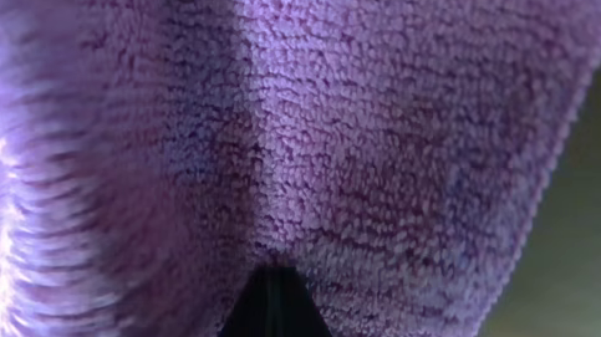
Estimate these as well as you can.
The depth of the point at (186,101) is 9 centimetres.
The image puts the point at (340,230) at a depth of 9 centimetres.
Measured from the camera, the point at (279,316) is 7 centimetres away.
